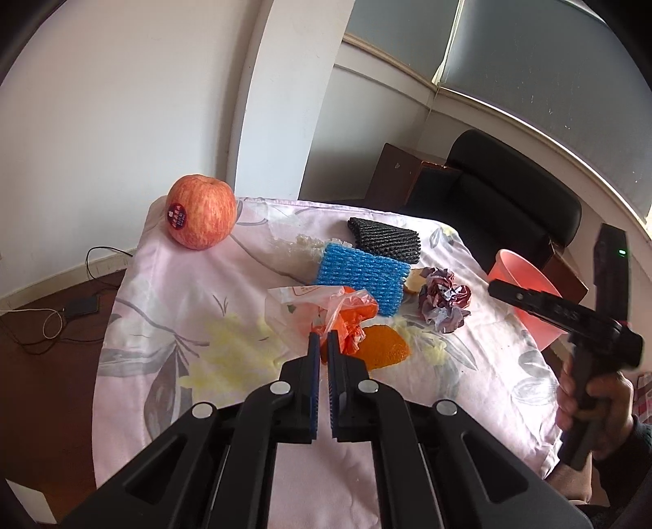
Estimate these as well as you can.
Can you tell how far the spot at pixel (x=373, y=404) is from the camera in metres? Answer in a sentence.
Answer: The spot at pixel (x=373, y=404) appears at a camera distance of 0.071 m.
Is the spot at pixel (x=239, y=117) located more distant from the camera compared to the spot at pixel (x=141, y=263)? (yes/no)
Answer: yes
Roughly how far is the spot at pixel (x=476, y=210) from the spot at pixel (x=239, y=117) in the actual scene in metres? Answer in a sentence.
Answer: The distance separating the spot at pixel (x=476, y=210) and the spot at pixel (x=239, y=117) is roughly 1.102 m.
